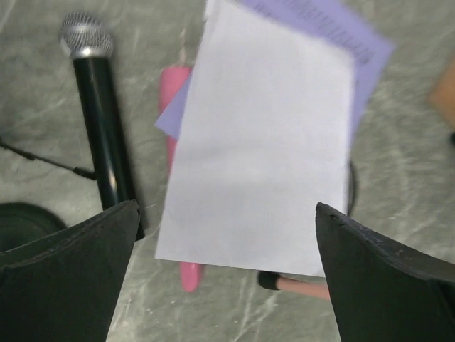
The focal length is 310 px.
Zoomed in at the bottom of this image and scrolling up, which of the white page at (260, 167) or the black microphone at (84, 35) comes into view first?
Answer:
the white page
Approaching the white page at (260, 167) to sweep it apart from the black microphone at (84, 35): come at it from the left or right, in camera terms?
Answer:
left
To wedge a folded napkin into the gap between the white page at (260, 167) and the black microphone at (84, 35), which side of the white page at (260, 167) should it go against, from the camera's view: left or right?
Answer:
left
If the robot collected items in top-down order as shown in the photo, which of the black microphone at (84, 35) or the white page at (260, 167) would be collected earlier?
Answer:
the black microphone
